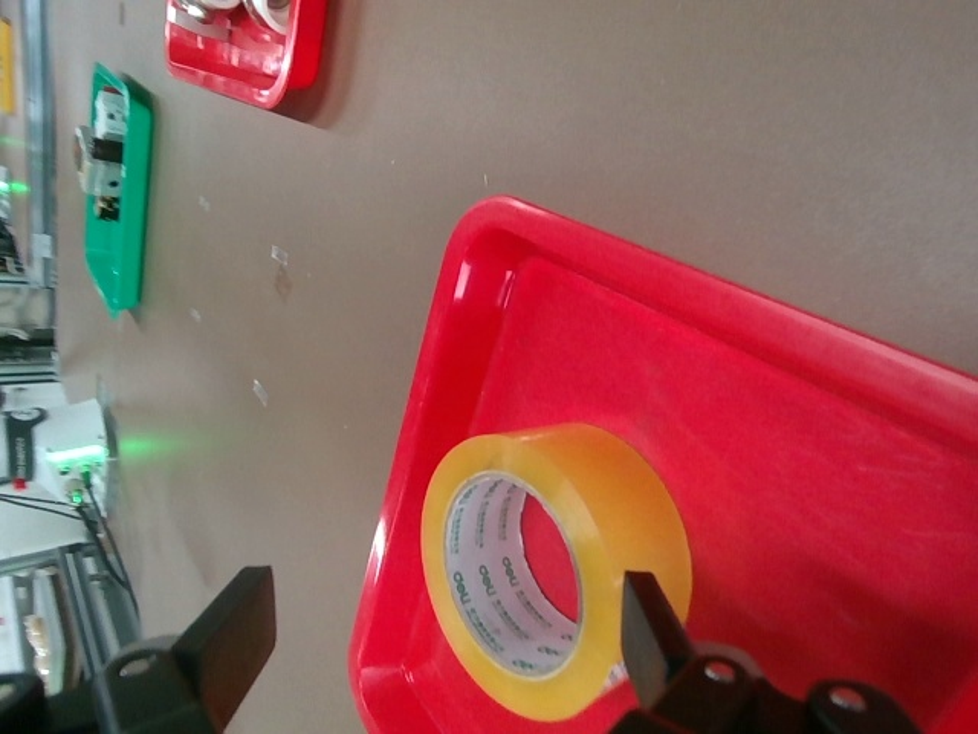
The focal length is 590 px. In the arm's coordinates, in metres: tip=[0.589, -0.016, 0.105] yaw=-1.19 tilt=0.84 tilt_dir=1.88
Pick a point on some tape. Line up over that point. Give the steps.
Tape: pixel (612, 496)
Where the gripper would land: (595, 531)
Error right in the picture ≈ -0.003 m
Error up in the picture ≈ 0.009 m
Picture right, in the arm's axes = (cos(yaw), sin(yaw)) = (cos(-1.19), sin(-1.19)) = (0.372, -0.928)
Picture up, in the arm's axes = (-sin(yaw), cos(yaw)) = (0.928, 0.372)
Move = error right · picture right + error up · picture up = -0.003 · (0.372, -0.928) + 0.009 · (0.928, 0.372) = (0.007, 0.006) m
Goal = tip + move = (0.589, -0.016) + (0.007, 0.006) = (0.596, -0.010) m
Length of the move = √(0.007² + 0.006²) = 0.009 m
Already lined up (within 0.02 m)? 0.009 < 0.02, so yes
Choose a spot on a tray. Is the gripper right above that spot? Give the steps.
Tray: pixel (764, 398)
Where the gripper would land: (595, 531)
Error right in the picture ≈ 0.039 m
Error up in the picture ≈ 0.046 m
Picture right, in the arm's axes = (cos(yaw), sin(yaw)) = (cos(-1.19), sin(-1.19)) = (0.372, -0.928)
Picture up, in the arm's axes = (-sin(yaw), cos(yaw)) = (0.928, 0.372)
Move = error right · picture right + error up · picture up = 0.039 · (0.372, -0.928) + 0.046 · (0.928, 0.372) = (0.057, -0.019) m
Goal = tip + move = (0.589, -0.016) + (0.057, -0.019) = (0.646, -0.035) m
Length of the move = √(0.057² + (-0.019)²) = 0.060 m
Lined up (within 0.02 m)? 0.060 ≥ 0.02, so no
